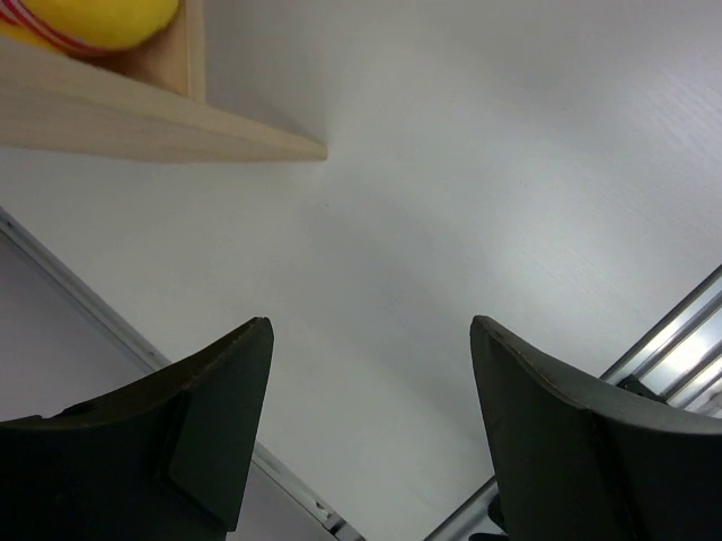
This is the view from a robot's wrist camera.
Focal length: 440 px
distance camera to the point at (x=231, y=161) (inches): 18
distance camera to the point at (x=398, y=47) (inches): 16
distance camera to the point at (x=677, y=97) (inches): 14
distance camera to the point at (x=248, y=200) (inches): 18
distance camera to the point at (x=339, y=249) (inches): 18
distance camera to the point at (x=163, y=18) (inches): 8
